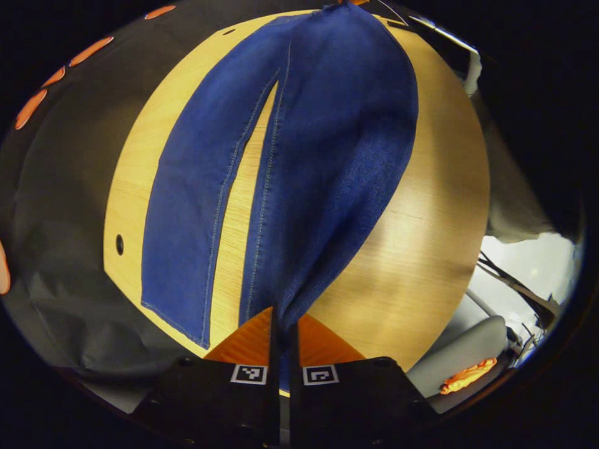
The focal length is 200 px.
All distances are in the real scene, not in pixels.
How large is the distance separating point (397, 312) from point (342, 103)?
27.4cm

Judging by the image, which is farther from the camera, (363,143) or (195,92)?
(195,92)

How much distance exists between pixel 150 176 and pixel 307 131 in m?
0.329

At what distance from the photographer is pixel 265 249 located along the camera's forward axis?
0.739ft

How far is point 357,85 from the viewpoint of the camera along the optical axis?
0.183 metres

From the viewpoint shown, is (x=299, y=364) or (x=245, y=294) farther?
(x=245, y=294)

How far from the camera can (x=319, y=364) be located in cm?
6.9

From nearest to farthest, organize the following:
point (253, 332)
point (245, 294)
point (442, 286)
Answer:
1. point (253, 332)
2. point (442, 286)
3. point (245, 294)

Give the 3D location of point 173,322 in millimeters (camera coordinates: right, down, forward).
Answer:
(-230, 209, 275)

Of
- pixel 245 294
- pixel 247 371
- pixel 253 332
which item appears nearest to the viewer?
pixel 247 371

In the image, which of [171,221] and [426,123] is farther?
[171,221]

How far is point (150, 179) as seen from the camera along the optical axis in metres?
0.311

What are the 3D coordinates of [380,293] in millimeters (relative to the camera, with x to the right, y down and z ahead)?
(87, 81, 188)

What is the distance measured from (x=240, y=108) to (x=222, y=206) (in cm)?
17.4

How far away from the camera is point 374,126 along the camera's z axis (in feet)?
0.592

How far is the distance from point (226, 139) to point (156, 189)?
0.577 ft

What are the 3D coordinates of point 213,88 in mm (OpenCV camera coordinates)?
(-152, -295, 266)

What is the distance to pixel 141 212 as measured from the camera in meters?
0.314

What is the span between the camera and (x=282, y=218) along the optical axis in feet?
0.717

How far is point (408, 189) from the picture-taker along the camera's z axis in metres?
0.183

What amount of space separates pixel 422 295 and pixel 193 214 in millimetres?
321

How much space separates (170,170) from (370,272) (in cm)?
35.2

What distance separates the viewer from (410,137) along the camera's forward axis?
6.97 inches
